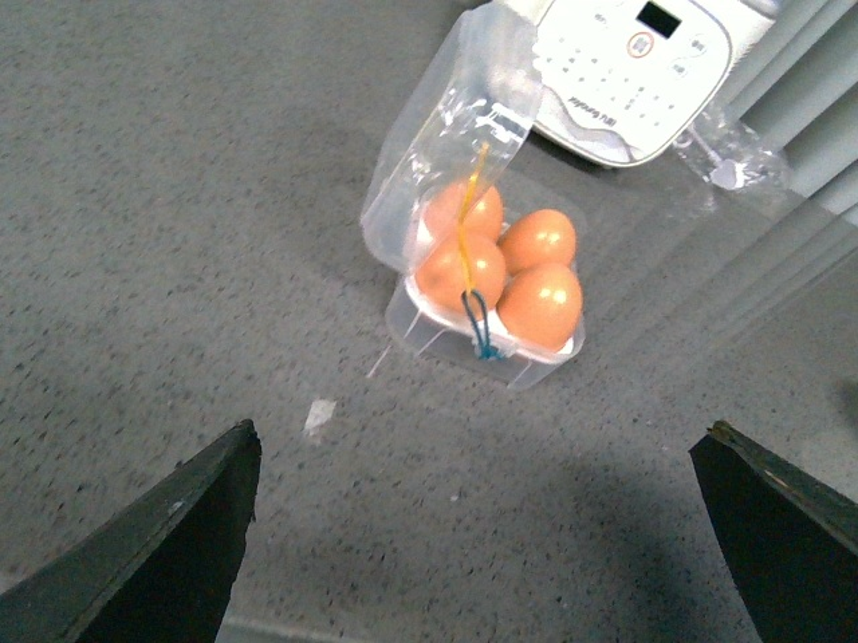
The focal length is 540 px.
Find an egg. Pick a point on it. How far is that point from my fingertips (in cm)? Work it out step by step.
Where the fingertips would meet: pixel (475, 442), depth ≈ 10.2 cm
Egg: pixel (540, 304), depth ≈ 25.3 cm
Forward = object depth − fingertip depth = 25.3 − 10.2 = 15.1 cm
Right of the fingertips ≈ 4.4 cm
Down from the fingertips ≈ -3.3 cm
Distance = √(forward² + right² + down²) = √(15.1² + 4.4² + (-3.3)²) = 16.1 cm
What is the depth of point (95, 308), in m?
0.22
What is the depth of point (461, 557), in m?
0.22
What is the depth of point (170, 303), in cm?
23.2
